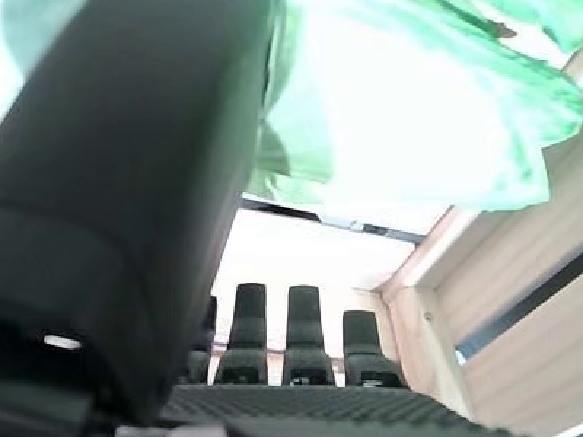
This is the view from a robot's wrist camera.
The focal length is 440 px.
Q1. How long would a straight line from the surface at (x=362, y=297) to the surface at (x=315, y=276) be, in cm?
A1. 3.9 centimetres

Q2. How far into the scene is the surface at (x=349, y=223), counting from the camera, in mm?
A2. 291 millimetres

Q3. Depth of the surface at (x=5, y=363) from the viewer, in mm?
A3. 47 millimetres

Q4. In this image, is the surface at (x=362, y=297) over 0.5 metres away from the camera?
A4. nope

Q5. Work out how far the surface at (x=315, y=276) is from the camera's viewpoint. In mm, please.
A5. 319 millimetres

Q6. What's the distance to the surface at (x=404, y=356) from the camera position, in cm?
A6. 29.2 centimetres

